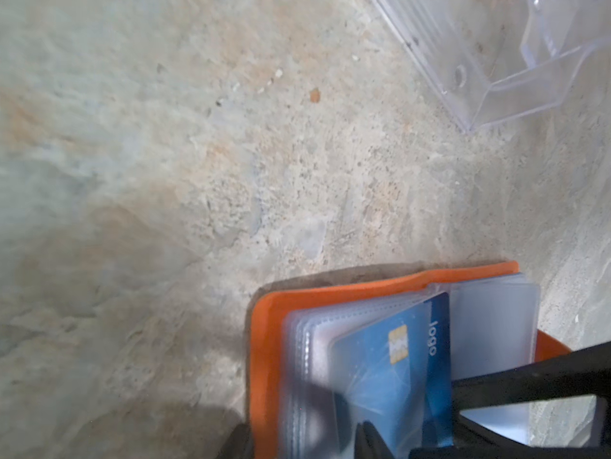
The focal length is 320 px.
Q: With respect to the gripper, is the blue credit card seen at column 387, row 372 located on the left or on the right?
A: right
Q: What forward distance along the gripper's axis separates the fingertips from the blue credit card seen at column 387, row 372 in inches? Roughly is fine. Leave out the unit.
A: 1
